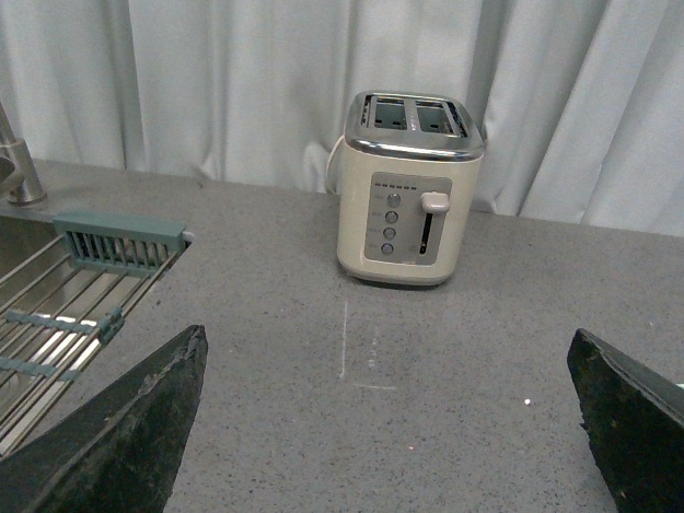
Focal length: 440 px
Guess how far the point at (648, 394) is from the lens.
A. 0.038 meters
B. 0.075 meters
B.
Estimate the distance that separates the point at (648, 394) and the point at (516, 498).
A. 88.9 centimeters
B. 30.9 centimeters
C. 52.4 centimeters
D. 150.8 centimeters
B.
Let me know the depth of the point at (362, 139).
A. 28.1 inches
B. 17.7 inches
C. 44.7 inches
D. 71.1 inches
B.
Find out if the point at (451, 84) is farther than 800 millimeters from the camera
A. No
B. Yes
A.
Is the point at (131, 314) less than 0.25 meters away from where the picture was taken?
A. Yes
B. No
B.
